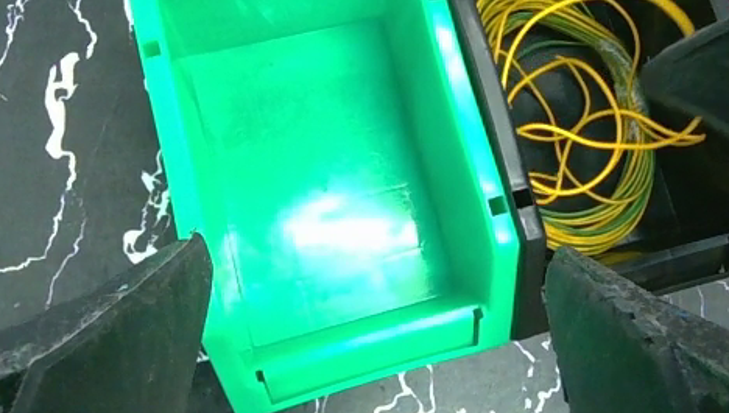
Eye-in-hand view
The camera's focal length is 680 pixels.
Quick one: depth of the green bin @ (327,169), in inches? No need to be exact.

13

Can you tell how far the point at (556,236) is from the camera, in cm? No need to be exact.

31

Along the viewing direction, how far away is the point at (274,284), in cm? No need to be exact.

32

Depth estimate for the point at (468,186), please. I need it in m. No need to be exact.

0.27

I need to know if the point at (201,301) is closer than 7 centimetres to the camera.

nope

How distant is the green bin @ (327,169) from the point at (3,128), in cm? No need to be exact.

16

